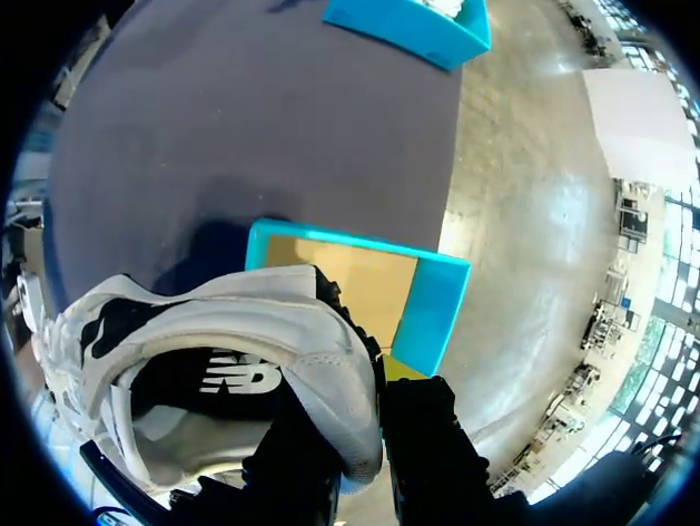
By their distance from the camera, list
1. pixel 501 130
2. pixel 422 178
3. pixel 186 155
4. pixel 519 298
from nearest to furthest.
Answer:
pixel 186 155
pixel 422 178
pixel 501 130
pixel 519 298

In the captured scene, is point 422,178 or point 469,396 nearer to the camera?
point 422,178

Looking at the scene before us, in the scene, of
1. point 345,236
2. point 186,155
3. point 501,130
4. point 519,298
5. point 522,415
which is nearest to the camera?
point 345,236

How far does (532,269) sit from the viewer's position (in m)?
1.870

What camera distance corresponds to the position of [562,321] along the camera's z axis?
2.583m

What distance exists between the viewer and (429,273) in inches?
15.75

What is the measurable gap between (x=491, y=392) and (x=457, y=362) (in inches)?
45.53

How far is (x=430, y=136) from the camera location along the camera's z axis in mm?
394

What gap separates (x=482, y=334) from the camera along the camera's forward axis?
179.9 cm

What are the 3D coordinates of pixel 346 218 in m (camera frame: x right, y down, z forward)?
(-0.006, -0.073, 0.386)

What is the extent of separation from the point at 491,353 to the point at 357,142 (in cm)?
240.3

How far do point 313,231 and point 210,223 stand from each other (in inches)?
7.99

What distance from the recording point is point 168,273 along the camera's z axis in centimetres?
31.1

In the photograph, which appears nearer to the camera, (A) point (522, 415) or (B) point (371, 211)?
(B) point (371, 211)

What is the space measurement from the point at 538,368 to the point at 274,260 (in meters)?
4.277

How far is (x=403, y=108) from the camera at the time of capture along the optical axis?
0.364 meters

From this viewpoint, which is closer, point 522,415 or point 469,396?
point 469,396

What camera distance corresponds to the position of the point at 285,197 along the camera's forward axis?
0.349 metres

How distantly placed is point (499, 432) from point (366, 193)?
16.292 feet

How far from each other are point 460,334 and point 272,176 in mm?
1846

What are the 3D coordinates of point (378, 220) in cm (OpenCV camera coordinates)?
(5.0, -7.5, 40.3)

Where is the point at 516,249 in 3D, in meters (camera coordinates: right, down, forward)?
(1.484, -0.136, 1.708)

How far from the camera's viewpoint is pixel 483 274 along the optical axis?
64.11 inches
